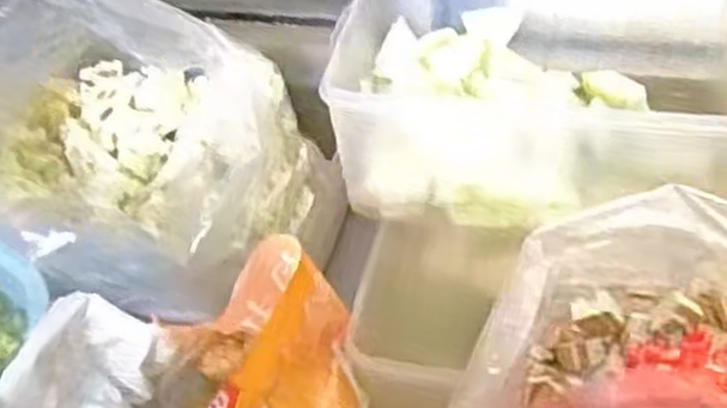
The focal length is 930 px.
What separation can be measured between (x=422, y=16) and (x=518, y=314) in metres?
0.387

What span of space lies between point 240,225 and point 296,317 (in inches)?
6.03

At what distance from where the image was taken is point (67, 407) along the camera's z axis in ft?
1.681

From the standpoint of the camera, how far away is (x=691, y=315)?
0.430 meters

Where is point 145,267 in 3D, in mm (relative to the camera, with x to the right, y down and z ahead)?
(-141, 41, 610)

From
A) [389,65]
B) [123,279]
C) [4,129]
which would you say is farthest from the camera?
[4,129]

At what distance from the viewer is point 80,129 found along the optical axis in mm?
799

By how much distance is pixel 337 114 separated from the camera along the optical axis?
573 mm

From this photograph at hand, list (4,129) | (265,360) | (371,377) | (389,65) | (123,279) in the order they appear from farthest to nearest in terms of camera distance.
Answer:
(4,129)
(389,65)
(123,279)
(371,377)
(265,360)

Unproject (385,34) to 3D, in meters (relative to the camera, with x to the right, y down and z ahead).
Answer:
(0.016, -0.128, 0.692)

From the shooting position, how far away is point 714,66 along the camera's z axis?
66.9 cm

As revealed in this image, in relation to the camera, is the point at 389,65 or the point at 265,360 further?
the point at 389,65

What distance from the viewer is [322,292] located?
1.688 ft

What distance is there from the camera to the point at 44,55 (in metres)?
0.736

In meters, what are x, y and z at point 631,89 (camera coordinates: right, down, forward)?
(0.193, -0.083, 0.655)

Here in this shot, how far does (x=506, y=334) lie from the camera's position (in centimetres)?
35.5

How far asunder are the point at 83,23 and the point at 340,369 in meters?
0.363

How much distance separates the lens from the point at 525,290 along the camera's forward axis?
1.207 ft

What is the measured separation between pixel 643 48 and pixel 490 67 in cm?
11.8

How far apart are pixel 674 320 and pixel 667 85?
0.953 ft

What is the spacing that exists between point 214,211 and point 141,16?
0.183m

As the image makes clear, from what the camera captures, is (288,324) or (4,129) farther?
(4,129)

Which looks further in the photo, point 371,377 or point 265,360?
point 371,377
